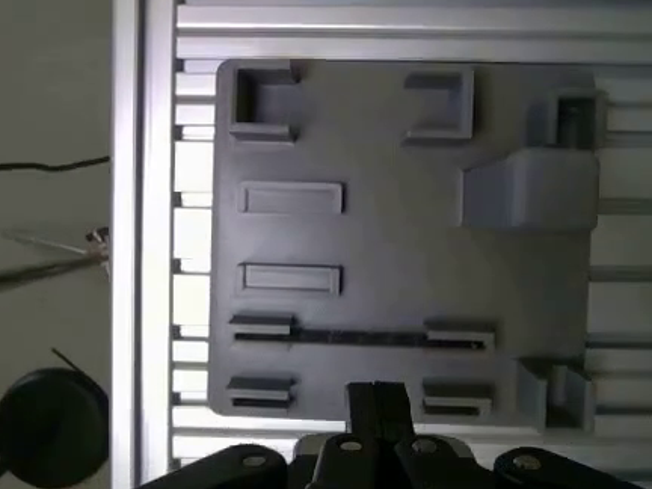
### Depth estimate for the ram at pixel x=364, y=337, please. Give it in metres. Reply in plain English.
About 0.343 m.

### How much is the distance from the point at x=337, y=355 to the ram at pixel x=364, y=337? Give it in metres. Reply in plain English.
0.019 m

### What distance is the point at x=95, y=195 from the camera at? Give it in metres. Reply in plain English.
Estimated at 1.147 m.

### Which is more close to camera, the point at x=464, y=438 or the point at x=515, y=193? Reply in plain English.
Going with the point at x=515, y=193.

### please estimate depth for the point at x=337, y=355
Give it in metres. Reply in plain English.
0.345 m, roughly.

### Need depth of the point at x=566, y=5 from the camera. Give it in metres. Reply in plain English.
It's 0.336 m away.

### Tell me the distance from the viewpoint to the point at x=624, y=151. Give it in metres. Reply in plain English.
Roughly 0.341 m.

